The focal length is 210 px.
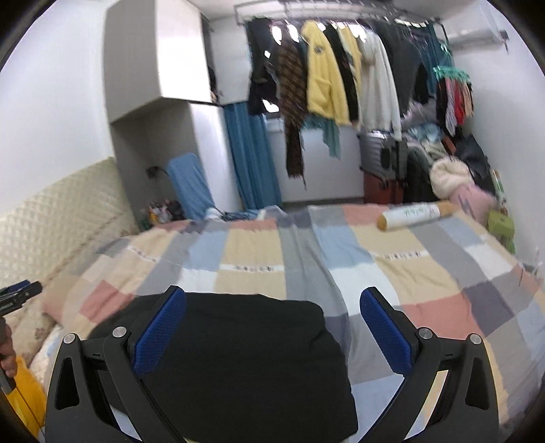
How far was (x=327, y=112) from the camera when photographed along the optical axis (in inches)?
41.27

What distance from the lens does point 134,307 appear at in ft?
1.315

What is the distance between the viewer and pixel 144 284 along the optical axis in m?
0.663

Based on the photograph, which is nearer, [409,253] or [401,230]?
[409,253]

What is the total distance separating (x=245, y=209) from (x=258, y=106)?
1.111m

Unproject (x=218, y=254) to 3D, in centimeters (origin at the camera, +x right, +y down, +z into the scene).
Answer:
(-19.8, 10.4, 78.2)

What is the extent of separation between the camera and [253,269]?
27.11 inches

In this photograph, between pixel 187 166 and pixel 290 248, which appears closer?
pixel 290 248

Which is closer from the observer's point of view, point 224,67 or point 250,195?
point 224,67

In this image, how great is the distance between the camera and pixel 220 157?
1712 millimetres

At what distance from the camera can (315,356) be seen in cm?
28.2

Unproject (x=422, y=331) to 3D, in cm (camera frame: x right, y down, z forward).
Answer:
(6.3, 4.3, 6.2)

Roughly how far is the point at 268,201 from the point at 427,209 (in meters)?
1.717

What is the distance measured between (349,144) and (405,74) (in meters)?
1.167

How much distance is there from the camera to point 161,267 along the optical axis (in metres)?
0.741

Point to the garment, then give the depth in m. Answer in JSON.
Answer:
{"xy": [238, 368], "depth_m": 0.262}

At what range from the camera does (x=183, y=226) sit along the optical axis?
1.057 m

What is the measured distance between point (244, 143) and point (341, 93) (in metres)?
1.233
